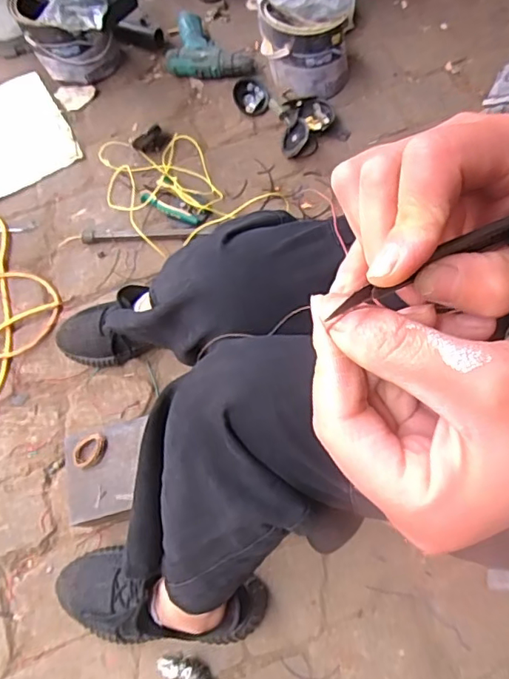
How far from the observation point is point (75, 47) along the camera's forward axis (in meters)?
0.96

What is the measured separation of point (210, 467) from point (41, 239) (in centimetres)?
72.9

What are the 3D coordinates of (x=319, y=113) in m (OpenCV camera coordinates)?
(0.134, -0.428, 0.950)

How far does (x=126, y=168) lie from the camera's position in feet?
3.18

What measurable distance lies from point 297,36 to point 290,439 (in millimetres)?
803

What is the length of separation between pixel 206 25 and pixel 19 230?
0.57m

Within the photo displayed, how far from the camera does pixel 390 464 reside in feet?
0.53

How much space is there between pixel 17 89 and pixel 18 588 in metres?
0.86

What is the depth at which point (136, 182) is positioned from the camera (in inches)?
38.07

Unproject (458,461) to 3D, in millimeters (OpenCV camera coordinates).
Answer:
(65, 37, 156)

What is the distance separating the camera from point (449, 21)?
1.03 m

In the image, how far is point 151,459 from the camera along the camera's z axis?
450 mm

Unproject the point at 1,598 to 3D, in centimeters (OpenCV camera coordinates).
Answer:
(-31.6, 33.5, 78.5)

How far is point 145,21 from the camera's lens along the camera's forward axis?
1076 mm

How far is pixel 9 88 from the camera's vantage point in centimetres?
105.1

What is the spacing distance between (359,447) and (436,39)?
1.14 m

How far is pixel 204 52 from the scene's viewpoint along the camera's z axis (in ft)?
3.31
